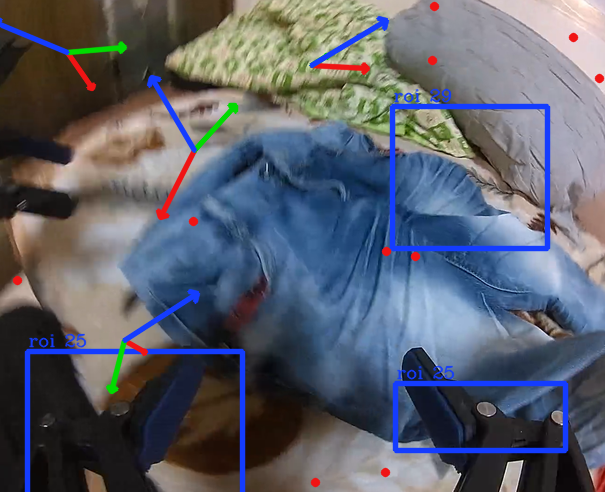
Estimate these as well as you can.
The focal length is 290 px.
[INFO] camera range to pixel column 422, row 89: 19 inches
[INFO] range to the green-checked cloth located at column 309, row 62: 19 inches
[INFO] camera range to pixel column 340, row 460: 6 inches
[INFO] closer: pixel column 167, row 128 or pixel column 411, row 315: pixel column 411, row 315
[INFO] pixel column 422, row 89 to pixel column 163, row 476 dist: 27 inches
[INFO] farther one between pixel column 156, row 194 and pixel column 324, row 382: pixel column 156, row 194
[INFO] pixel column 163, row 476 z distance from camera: 5 inches
